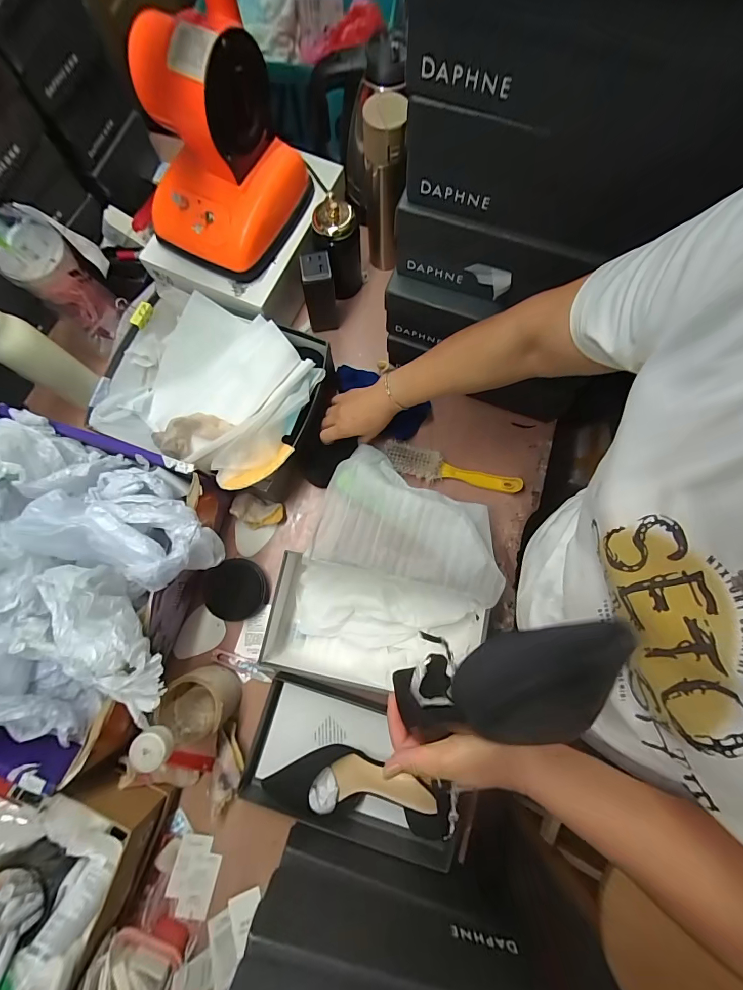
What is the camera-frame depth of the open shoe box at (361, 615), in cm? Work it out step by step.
Edges: (274, 593), (481, 641)
True size across the view ≈ 31.1 cm
Size in pixels = √((481 - 274)² + (641 - 593)²) = 212 px
Focal length ≈ 380 px
Depth = focal length × true size / size in pixels = 380 × 31.1 / 212 = 55.7 cm
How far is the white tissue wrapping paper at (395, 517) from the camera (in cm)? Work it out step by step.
Edges: (317, 523), (504, 579)
True size across the view ≈ 28.1 cm
Size in pixels = √((504 - 317)² + (579 - 523)²) = 195 px
Depth = focal length × true size / size in pixels = 380 × 28.1 / 195 = 54.8 cm
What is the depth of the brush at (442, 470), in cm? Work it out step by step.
Edges: (383, 452), (524, 488)
True size across the view ≈ 23.9 cm
Size in pixels = √((524 - 383)² + (488 - 452)²) = 146 px
Depth = focal length × true size / size in pixels = 380 × 23.9 / 146 = 62.2 cm
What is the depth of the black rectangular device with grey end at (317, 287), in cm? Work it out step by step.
Edges: (312, 252), (326, 331)
True size across the view ≈ 13.6 cm
Size in pixels = √((326 - 312)² + (331 - 252)²) = 80 px
Depth = focal length × true size / size in pixels = 380 × 13.6 / 80 = 64.6 cm
